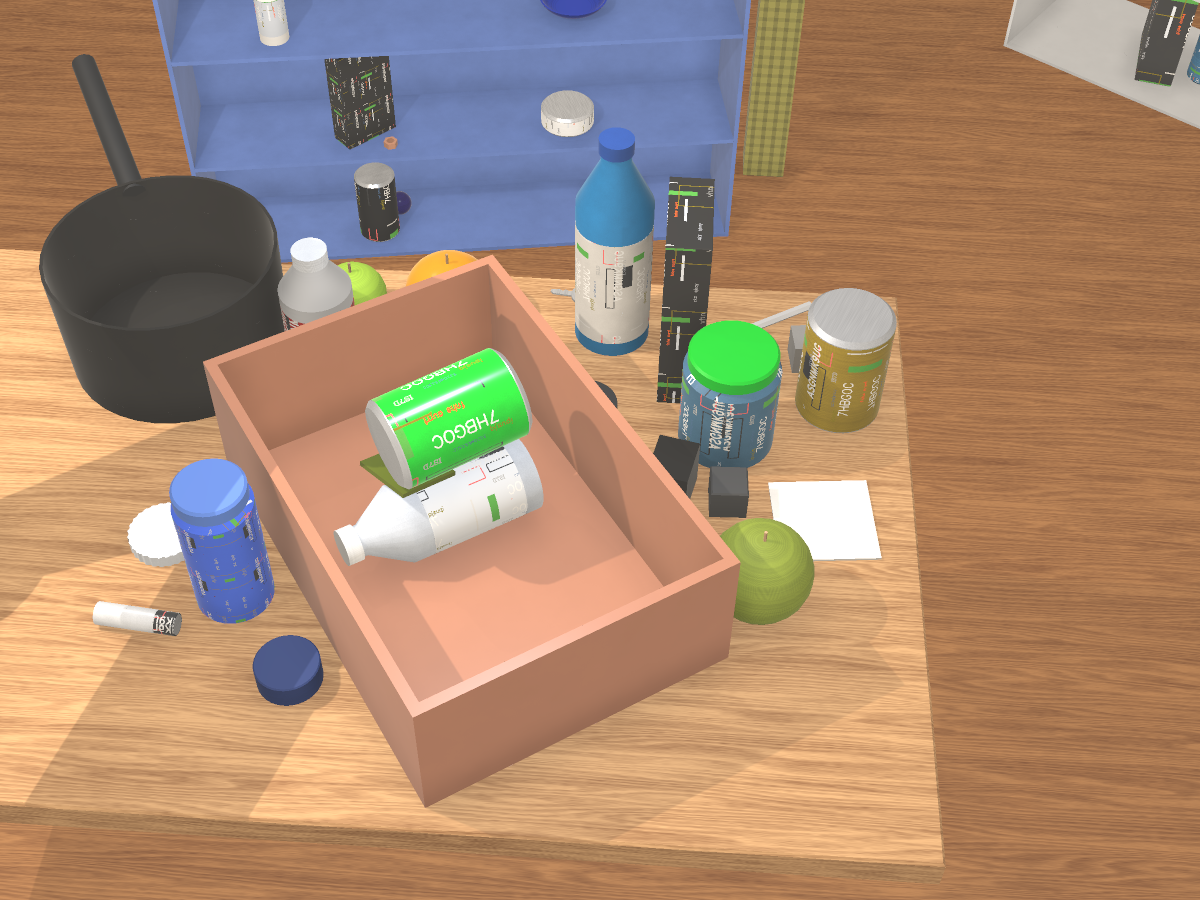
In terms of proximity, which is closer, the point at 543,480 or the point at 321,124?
the point at 543,480

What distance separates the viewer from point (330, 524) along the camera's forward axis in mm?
1311

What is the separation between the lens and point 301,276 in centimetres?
133.6

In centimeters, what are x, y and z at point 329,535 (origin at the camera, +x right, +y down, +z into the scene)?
(-22.1, 7.0, 130.4)

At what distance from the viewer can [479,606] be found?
1259 millimetres

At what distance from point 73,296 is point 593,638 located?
627mm

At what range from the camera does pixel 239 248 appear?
1.48m

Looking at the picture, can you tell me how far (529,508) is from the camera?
129.2 cm

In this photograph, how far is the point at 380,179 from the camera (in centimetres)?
260.2

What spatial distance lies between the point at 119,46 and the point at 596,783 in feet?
7.68

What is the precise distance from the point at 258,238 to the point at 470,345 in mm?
221

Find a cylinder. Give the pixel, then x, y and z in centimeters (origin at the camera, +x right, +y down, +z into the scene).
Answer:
(288, 670), at (-23.3, 16.5, 119.4)

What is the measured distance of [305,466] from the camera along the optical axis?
135.3 cm

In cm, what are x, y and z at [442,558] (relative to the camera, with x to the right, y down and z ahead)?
(-12.7, 8.8, 129.0)

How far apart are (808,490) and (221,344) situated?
0.51 m

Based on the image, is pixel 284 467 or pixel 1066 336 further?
pixel 1066 336

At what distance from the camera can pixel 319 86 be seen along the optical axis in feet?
8.54

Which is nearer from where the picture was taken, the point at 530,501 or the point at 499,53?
the point at 530,501
